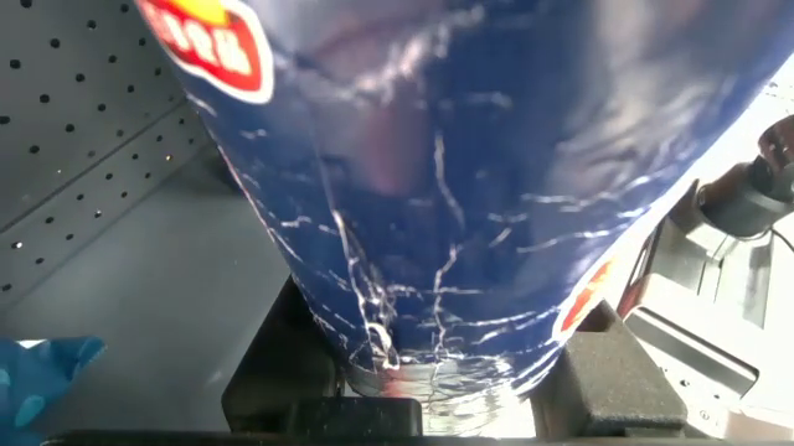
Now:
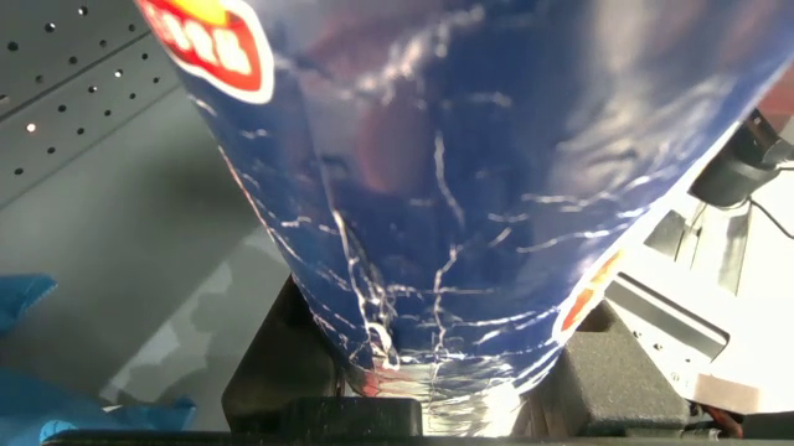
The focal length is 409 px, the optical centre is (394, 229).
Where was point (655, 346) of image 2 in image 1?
[682, 382]
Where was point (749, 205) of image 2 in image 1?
[771, 235]
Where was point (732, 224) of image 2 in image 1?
[754, 255]
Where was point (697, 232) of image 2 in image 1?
[719, 263]
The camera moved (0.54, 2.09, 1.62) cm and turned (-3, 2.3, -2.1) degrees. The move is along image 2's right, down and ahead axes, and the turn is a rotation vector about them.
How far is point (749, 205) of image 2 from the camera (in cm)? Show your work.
Match in image 1: (771, 235)
Lens distortion: small
With the camera's turn undone = (771, 235) rotated by (3, -2.3, 2.1) degrees = (742, 227)
Parallax in y = 227 - 205 = 22 px
Pixels from centre = 227 - 229 = -2 px
Depth = (focal length · move down - pixels from centre · move ahead) / parallax = (409 · 2.09 - (-2) · 1.62) / 22 = (854.81 - (-3.24)) / 22 = 858.05 / 22 = 39.0 cm
